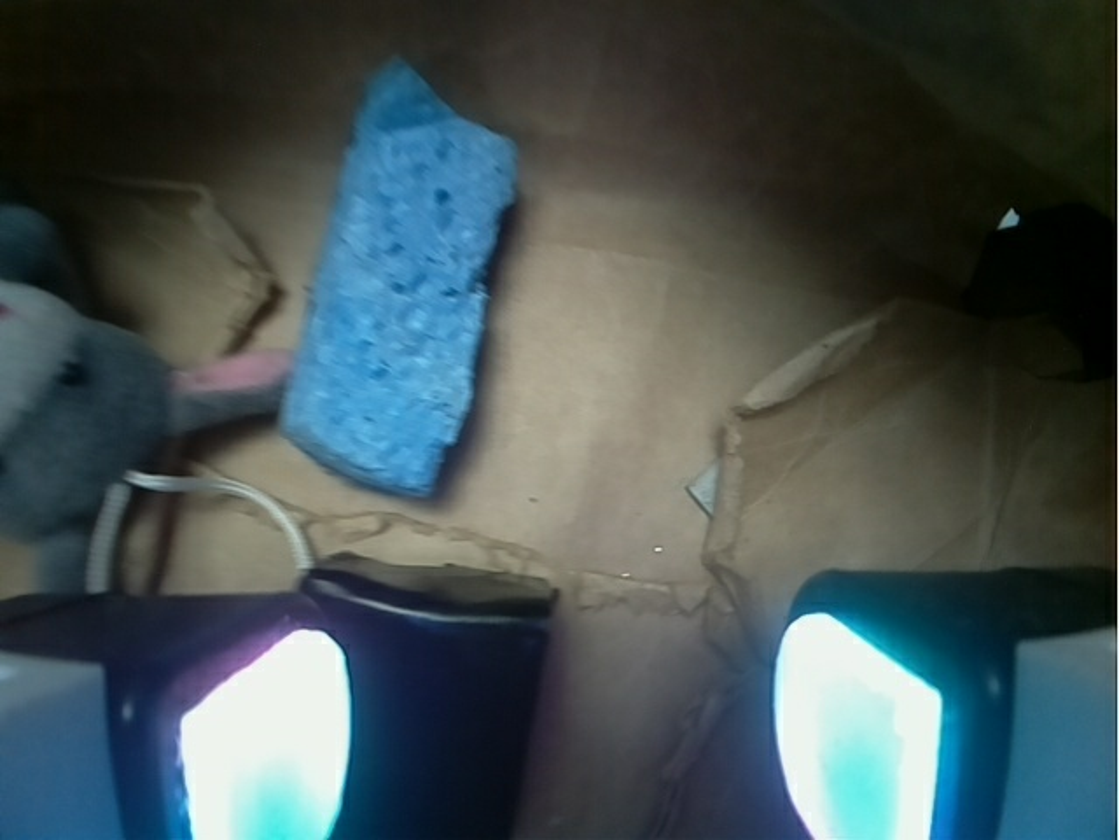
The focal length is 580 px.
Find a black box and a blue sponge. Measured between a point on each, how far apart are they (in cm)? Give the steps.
Black box: pixel (446, 692), depth: about 8.4 cm
Blue sponge: pixel (404, 282), depth: about 9.4 cm
Gap in the image plane: about 6.3 cm
Depth gap = 9.4 - 8.4 = 1.0 cm
Distance = sqrt(gap in the image plane^2 + depth gap^2) = sqrt(6.3^2 + 1.0^2) = 6.4 cm
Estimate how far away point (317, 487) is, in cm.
10.9
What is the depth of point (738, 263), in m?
0.117
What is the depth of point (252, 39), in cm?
10.7
